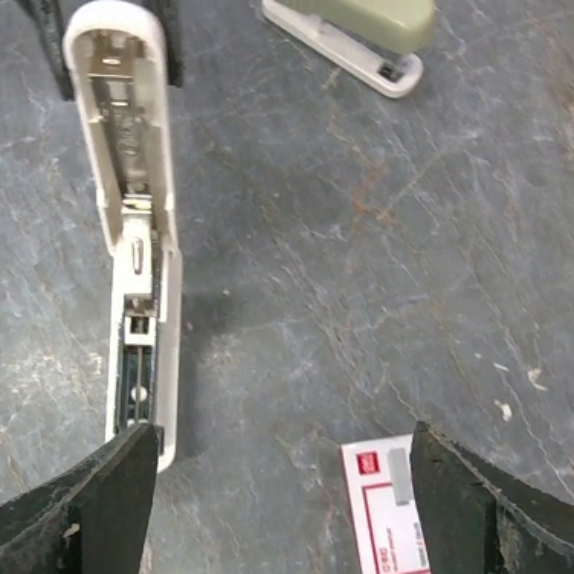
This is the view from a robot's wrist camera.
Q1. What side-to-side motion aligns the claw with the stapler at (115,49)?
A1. 1.9 in to the left

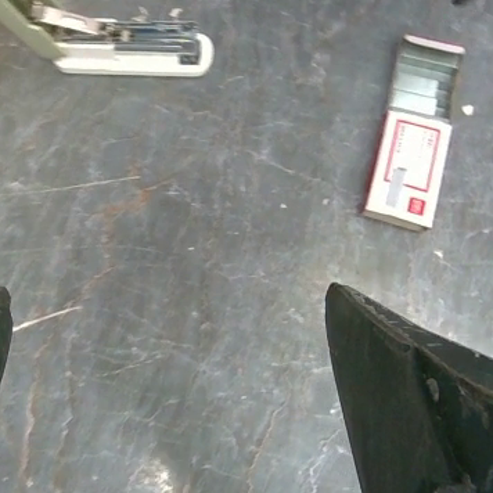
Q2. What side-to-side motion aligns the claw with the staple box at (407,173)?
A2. 5.6 in to the right

